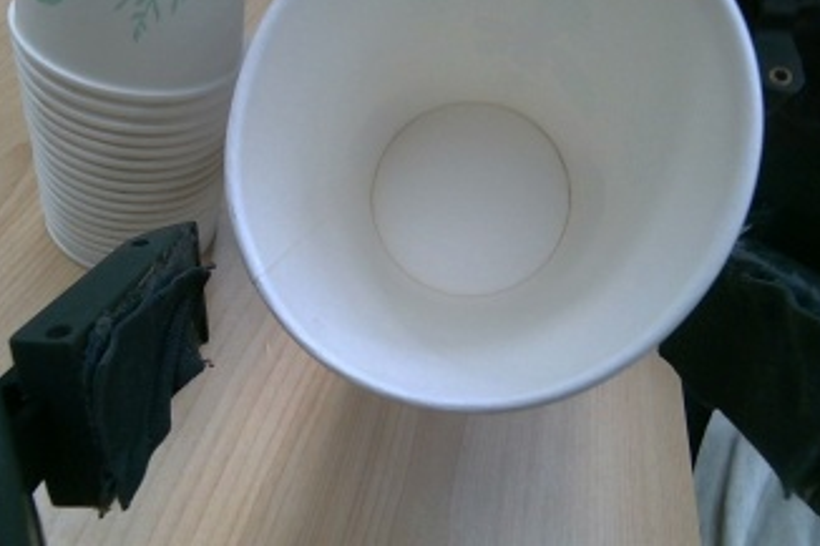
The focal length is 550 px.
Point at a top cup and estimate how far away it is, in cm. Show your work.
Position in the image: (127, 6)
Edge pixels: (16, 16), (242, 16)
Size in the image = 242 - 16 = 226 px
Real size ≈ 6.3 cm
Depth = focal length × real size / size in the image = 550 × 6.3 / 226 = 15.3 cm
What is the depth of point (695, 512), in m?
0.247
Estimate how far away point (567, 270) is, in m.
0.115
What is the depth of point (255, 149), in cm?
8.9
